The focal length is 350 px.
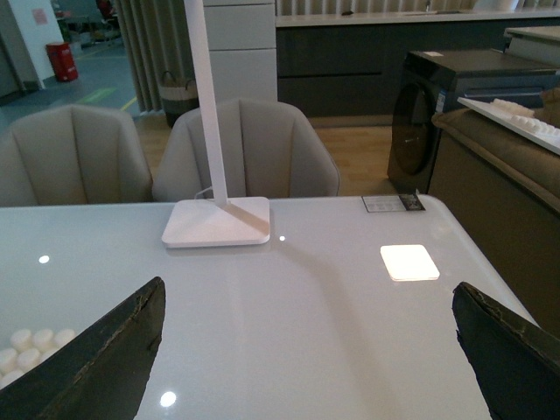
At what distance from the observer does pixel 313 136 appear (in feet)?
3.27

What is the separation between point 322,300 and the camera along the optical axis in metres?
0.59

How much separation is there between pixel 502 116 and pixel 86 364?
164.6 centimetres

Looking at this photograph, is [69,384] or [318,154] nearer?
[69,384]

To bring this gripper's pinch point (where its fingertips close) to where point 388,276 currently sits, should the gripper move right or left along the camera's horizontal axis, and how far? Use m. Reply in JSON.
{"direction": "right", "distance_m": 0.191}

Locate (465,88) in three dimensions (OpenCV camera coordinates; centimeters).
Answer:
(88.7, -60.3, 165.9)

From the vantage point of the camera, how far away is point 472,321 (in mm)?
91

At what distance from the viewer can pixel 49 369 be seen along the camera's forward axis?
0.07 m

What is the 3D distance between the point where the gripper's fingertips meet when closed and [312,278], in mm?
547

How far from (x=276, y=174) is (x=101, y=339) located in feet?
3.22

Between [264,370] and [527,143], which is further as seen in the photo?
[527,143]

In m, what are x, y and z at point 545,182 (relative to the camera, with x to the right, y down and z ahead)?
(0.850, -0.102, 1.106)

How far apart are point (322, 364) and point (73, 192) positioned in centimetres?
91.9

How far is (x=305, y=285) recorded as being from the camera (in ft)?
2.04

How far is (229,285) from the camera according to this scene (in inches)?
24.64

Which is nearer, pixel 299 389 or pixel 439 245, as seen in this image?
pixel 299 389

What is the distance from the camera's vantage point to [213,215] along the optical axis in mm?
776

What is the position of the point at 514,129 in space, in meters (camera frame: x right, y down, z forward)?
(0.871, -0.317, 1.282)

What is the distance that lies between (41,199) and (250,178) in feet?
2.05

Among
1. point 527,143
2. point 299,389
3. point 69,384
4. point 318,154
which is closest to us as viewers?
point 69,384

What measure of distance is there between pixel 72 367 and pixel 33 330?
58.3cm

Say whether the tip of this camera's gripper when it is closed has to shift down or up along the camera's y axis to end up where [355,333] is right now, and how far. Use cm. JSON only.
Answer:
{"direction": "down", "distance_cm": 16.1}

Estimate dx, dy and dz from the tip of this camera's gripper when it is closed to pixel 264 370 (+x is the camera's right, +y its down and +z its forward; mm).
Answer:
(-30, 196, 385)

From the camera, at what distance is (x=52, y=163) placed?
1.01 meters

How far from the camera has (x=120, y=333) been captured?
7.5 centimetres

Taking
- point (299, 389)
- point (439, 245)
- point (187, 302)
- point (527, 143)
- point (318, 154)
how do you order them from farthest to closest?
point (527, 143)
point (318, 154)
point (439, 245)
point (187, 302)
point (299, 389)

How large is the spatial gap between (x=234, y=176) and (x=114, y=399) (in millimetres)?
993
